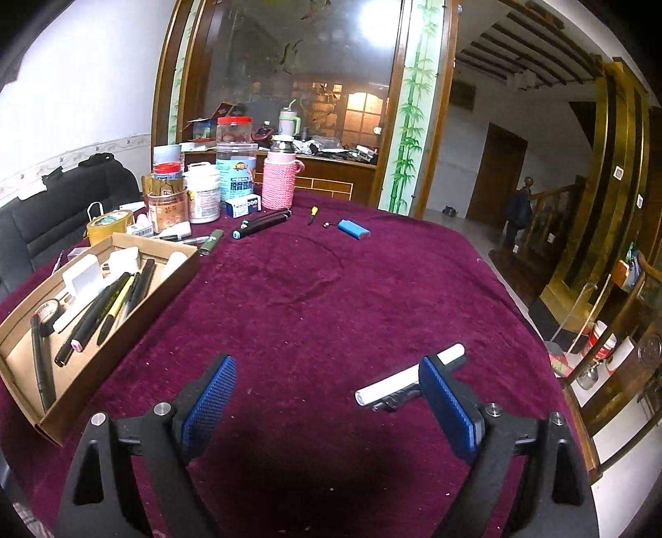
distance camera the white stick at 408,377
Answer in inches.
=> 8.7 inches
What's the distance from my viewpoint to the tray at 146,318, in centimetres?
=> 21.9 centimetres
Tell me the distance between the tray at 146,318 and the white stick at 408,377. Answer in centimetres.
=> 27.3 centimetres
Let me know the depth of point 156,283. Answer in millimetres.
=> 289 millimetres
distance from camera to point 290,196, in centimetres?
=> 59.4 centimetres
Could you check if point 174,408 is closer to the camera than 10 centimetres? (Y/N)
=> Y
